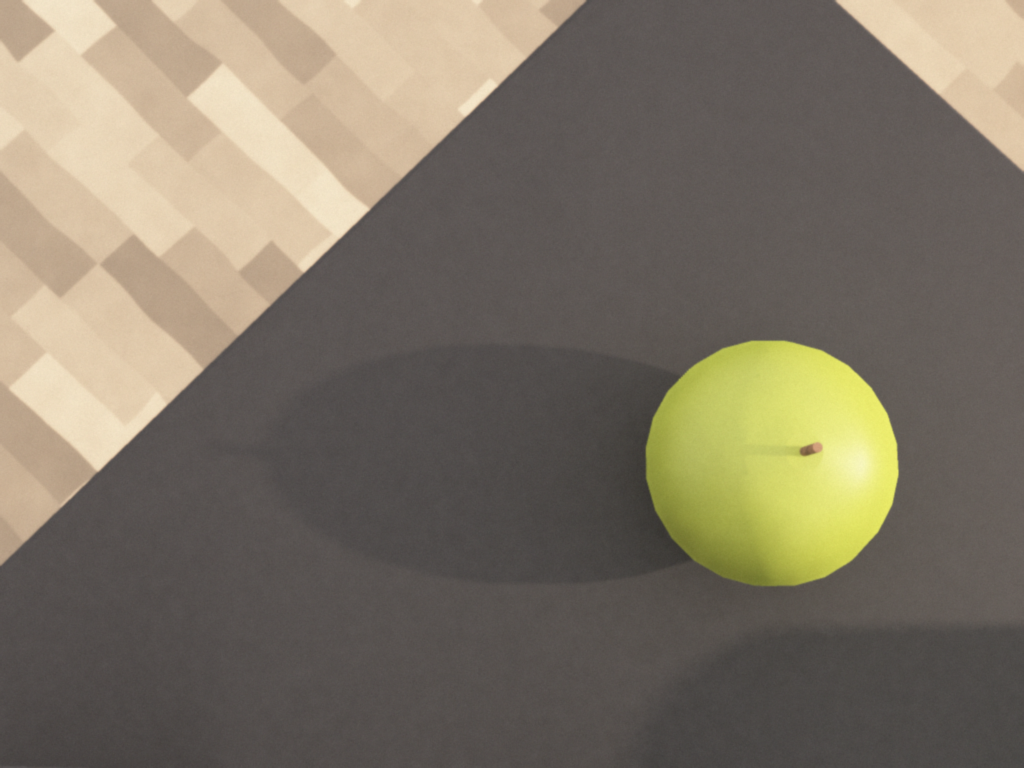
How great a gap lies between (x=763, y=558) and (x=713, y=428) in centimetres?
3.5

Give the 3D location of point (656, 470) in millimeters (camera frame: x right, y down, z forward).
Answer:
(38, 23, 308)

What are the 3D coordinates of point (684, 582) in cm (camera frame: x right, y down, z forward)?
(5.0, 5.8, 34.1)

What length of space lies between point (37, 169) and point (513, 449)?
95.7 cm

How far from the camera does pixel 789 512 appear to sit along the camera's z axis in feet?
0.942

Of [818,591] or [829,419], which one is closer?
[829,419]

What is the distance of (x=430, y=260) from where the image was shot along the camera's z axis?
351 mm

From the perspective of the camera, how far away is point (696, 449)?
0.295 metres

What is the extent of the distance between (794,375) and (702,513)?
0.042 meters

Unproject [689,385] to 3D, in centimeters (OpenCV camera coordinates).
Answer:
(4.6, 0.0, 30.6)

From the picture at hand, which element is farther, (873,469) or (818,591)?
(818,591)

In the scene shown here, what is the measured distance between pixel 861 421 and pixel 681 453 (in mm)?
45

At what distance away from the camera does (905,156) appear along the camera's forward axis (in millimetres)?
366

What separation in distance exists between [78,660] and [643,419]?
0.174 metres

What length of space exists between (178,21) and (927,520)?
103.4cm

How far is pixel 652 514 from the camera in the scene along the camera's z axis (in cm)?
34.3

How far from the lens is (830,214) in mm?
362

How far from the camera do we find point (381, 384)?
0.344 m

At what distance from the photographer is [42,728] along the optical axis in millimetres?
322

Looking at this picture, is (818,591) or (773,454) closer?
(773,454)

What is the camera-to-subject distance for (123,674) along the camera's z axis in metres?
0.326
